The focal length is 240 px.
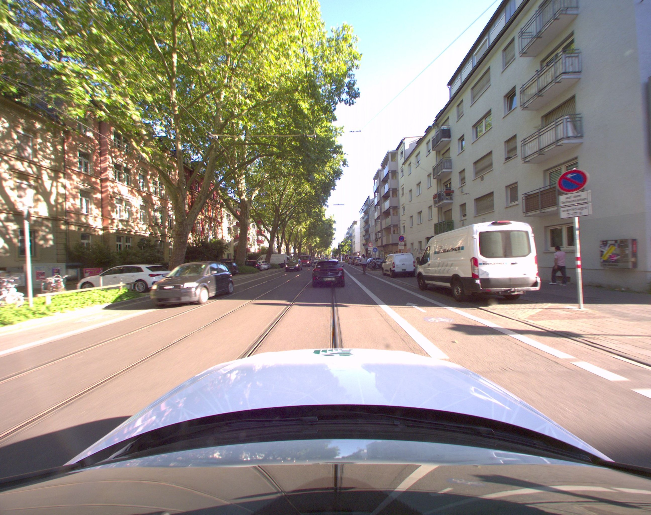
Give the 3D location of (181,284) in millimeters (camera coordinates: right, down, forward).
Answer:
(-5125, 964, 8391)

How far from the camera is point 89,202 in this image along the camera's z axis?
21753 millimetres

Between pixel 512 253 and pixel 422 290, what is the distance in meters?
4.37

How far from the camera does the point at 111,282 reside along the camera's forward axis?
12.1m

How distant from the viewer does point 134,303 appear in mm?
9589

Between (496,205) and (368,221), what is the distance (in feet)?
195

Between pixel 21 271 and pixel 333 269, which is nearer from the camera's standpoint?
pixel 333 269

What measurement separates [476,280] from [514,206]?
9890 millimetres

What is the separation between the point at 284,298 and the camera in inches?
368

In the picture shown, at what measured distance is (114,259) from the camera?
65.9 feet

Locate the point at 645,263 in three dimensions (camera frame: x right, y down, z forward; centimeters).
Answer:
(1075, 26, 830)

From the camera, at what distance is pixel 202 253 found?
1360 inches

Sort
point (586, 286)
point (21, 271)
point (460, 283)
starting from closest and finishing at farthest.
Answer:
point (460, 283)
point (586, 286)
point (21, 271)

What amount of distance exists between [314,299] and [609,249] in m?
11.1

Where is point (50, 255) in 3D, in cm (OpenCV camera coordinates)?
(-2130, -1, 1858)

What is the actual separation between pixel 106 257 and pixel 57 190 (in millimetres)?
6271

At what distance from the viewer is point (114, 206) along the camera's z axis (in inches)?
926

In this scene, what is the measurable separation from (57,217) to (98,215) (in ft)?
11.0

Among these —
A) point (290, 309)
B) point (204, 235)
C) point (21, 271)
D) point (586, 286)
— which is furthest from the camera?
point (204, 235)

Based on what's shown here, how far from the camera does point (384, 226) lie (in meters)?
41.4

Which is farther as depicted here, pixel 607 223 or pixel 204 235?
pixel 204 235

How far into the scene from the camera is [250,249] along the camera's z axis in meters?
64.9

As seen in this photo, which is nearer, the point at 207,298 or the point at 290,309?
the point at 290,309
